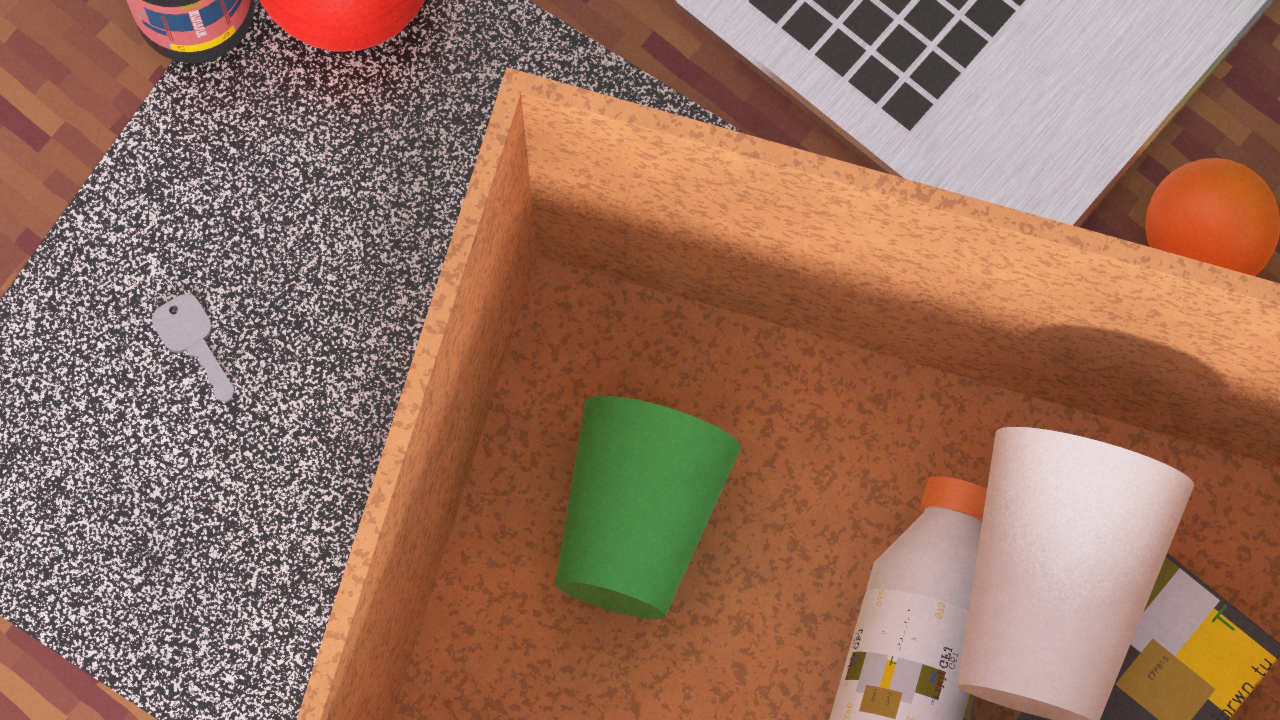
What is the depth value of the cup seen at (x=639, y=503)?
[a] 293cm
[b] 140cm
[b]

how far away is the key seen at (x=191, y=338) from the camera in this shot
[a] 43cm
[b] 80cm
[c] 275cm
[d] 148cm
[d]

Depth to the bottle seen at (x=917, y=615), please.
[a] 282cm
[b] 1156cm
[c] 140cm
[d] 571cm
[c]

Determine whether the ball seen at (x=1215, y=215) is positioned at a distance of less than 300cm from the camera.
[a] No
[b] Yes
[b]

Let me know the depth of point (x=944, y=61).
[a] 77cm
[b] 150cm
[b]

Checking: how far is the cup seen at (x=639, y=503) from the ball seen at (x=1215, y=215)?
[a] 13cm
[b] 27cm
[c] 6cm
[b]

